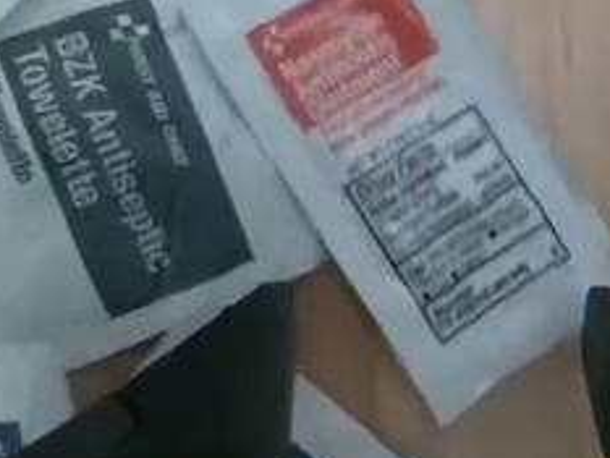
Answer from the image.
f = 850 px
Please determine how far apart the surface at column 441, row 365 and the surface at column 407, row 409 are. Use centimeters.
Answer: Estimated: 0.7 centimeters.
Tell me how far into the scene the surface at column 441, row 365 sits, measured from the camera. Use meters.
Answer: 0.113 meters from the camera.
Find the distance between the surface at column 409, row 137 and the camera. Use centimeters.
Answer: Close to 11.2 centimeters.
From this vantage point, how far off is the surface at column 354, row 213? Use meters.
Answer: It's roughly 0.111 meters from the lens.
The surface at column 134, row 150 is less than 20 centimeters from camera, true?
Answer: yes
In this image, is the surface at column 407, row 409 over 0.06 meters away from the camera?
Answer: yes
